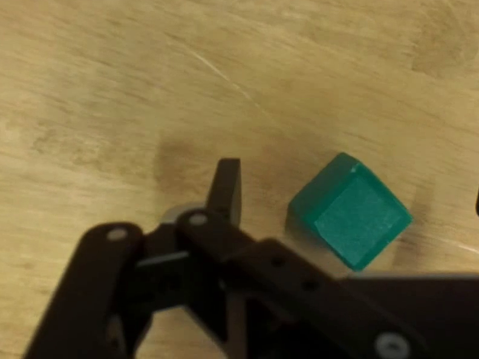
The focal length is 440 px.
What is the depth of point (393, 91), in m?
0.194
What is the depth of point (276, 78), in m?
0.184
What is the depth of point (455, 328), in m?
0.081
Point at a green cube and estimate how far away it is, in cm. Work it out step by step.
Pixel: (357, 214)
Edges: (312, 178), (383, 249)
Span in pixels = sqrt((383 - 312)**2 + (249 - 178)**2) = 100 px
Actual span ~ 4.0 cm
Depth = focal length * actual span / span in pixels = 440 * 4.0 / 100 = 17.6 cm
